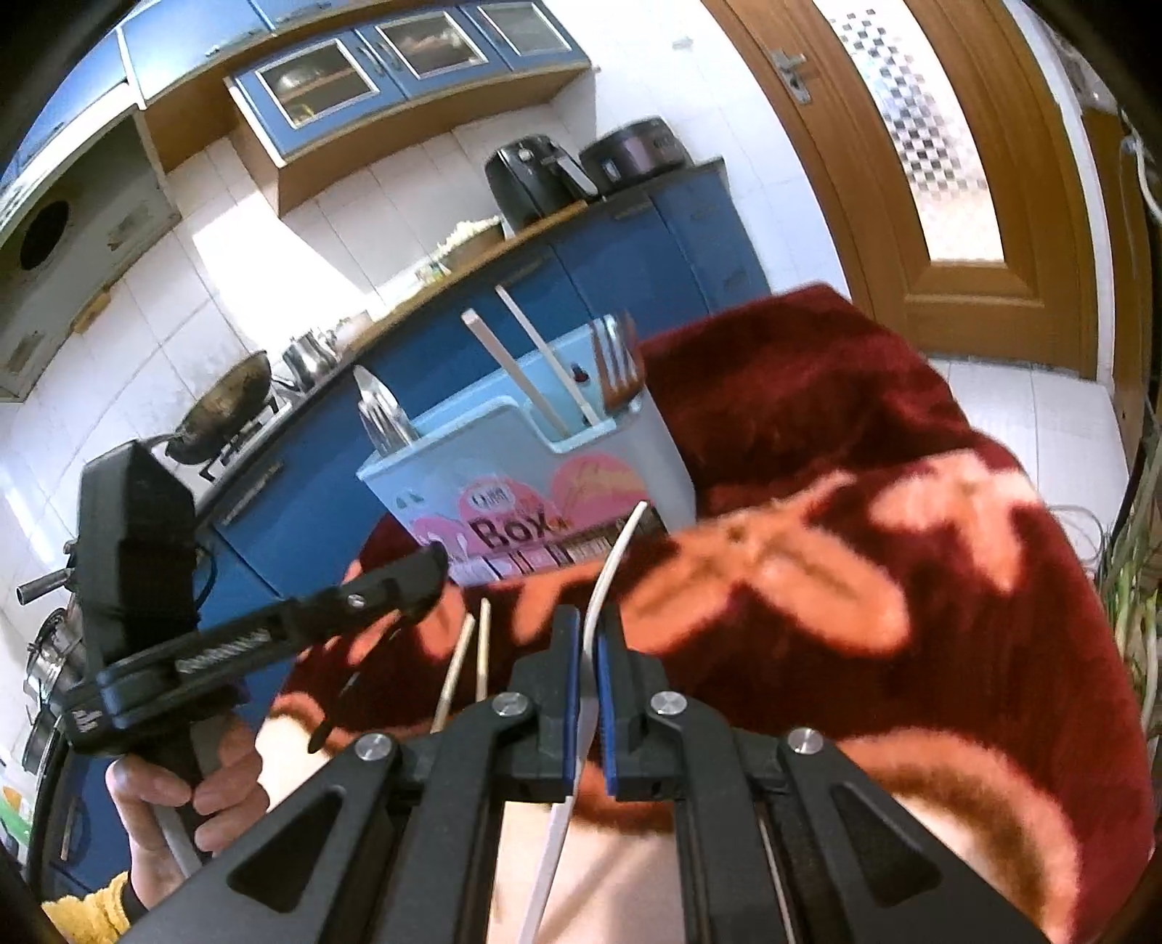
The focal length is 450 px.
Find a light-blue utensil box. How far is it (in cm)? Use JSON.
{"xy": [514, 499], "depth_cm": 24.7}
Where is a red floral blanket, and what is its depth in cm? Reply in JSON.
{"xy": [873, 582], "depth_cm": 15.1}
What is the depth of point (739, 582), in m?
0.191
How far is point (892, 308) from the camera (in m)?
1.040
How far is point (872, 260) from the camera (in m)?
0.976
